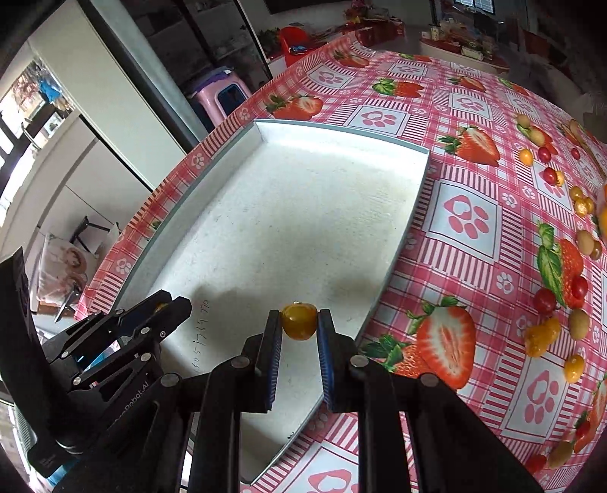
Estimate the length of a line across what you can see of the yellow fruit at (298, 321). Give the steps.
Physical size ≈ 2.0 cm
Opposite edges: (296, 340), (301, 302)
Apparent size = √((301 - 296)² + (340 - 302)²) = 38 px
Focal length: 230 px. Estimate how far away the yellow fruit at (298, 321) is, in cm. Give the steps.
Distance = focal length × physical size / apparent size = 230 × 2.0 / 38 = 12.1 cm
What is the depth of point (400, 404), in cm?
6.3
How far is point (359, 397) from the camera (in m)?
0.066
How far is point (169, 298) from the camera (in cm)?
17.6
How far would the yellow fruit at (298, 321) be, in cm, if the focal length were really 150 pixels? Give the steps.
Distance = focal length × physical size / apparent size = 150 × 2.0 / 38 = 7.9 cm
